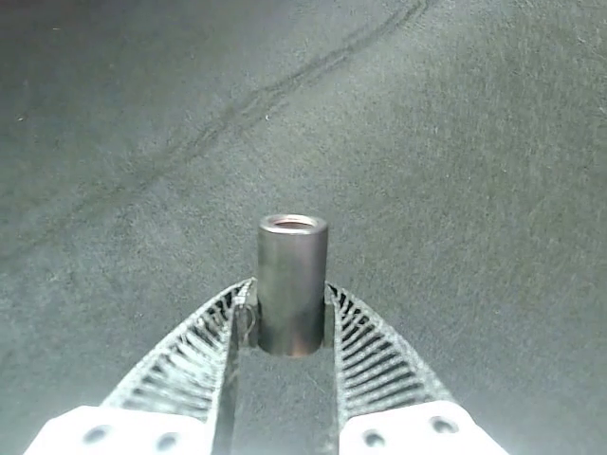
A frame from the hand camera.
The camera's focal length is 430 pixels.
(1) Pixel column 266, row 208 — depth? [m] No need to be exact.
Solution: About 0.23 m.
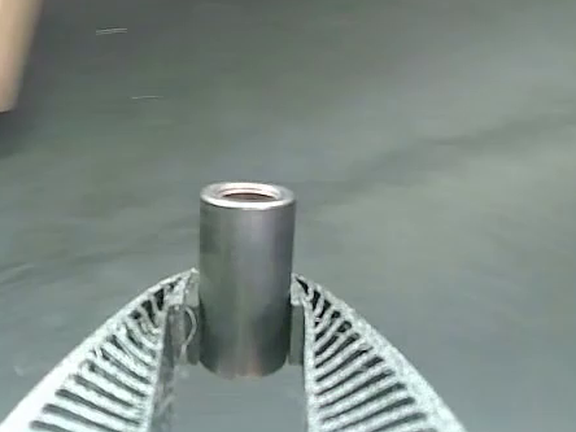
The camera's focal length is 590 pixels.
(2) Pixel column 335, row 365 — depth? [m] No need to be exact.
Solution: About 0.10 m.
